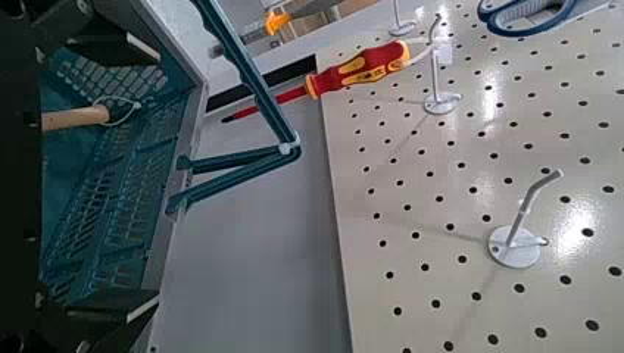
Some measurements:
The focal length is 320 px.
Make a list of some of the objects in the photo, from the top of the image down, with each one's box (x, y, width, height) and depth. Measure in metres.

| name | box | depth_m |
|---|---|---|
| white perforated pegboard | [322, 0, 302, 353] | 0.294 |
| white metal hook | [389, 0, 29, 37] | 0.456 |
| white metal hook | [424, 15, 38, 100] | 0.346 |
| orange handled tool | [222, 40, 189, 82] | 0.288 |
| teal plastic crate | [41, 47, 153, 257] | 0.318 |
| white metal hook | [489, 169, 75, 99] | 0.236 |

